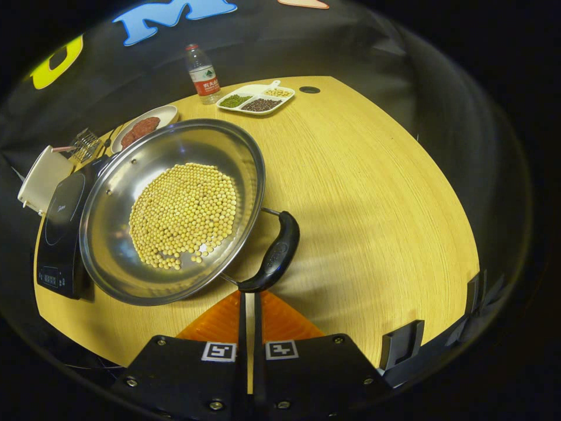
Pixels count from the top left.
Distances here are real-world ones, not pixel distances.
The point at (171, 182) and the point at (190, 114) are 29cm apart.
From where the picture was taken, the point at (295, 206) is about 24cm away.
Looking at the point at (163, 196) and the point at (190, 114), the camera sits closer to the point at (163, 196).
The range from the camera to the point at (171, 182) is 25cm.
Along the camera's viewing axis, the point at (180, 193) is 24cm out.
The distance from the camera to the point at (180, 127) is 24cm.
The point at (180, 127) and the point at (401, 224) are 35cm apart.
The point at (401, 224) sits 21cm from the camera.
